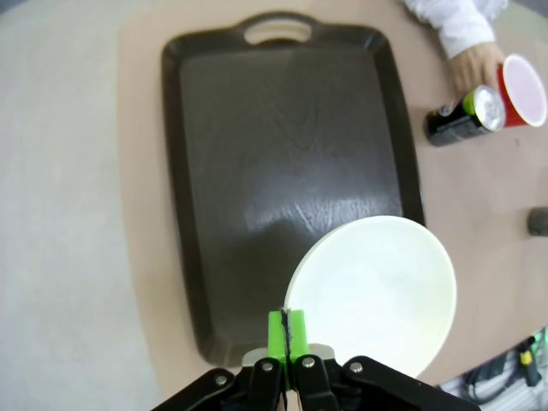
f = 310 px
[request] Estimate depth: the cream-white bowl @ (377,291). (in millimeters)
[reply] ~174mm
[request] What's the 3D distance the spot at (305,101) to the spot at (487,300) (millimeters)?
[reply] ~401mm
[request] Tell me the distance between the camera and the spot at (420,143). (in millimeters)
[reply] ~374mm
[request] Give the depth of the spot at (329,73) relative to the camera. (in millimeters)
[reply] ~359mm
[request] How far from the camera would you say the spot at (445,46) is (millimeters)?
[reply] ~345mm
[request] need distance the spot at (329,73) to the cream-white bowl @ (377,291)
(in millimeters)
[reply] ~288mm
